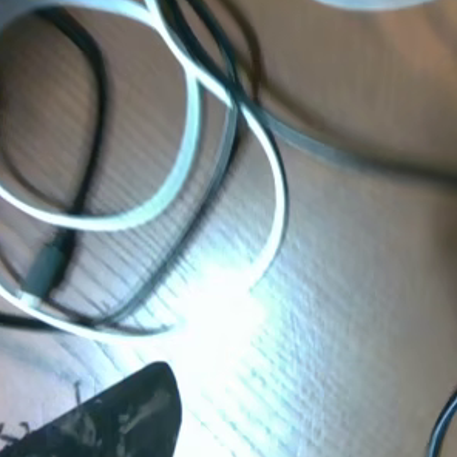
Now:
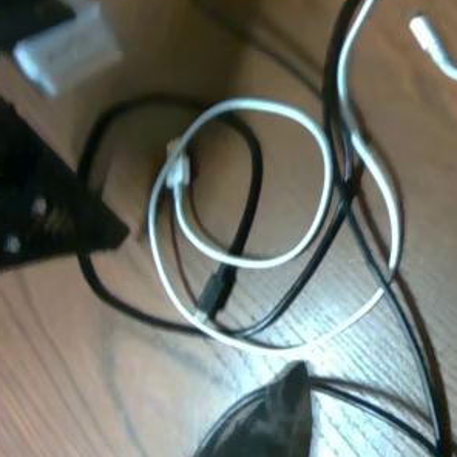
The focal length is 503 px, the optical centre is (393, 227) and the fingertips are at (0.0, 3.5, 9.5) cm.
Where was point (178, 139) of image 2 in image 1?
out of view
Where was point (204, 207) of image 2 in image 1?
[25, 148]
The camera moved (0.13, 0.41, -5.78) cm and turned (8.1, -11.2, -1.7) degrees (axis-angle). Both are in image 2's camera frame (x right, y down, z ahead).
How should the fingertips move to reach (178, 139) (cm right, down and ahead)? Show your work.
Same point in image 1: out of view, so can't triangulate
Depth ≈ 29.5 cm
Right of the camera = (x − centre x) × depth ÷ focal length = (178 − 393) × 29.5 ÷ 503 = -12.6 cm
Down from the camera = (y − centre y) × depth ÷ focal length = (139 − 227) × 29.5 ÷ 503 = -5.2 cm
From the fingertips = (right, down, depth) − fingertips = (-12.6, -5.2, 29.5) − (0.0, 3.5, 9.5) = (-12.6, -8.7, 20.0) cm
Is that point where the fingertips would close? no
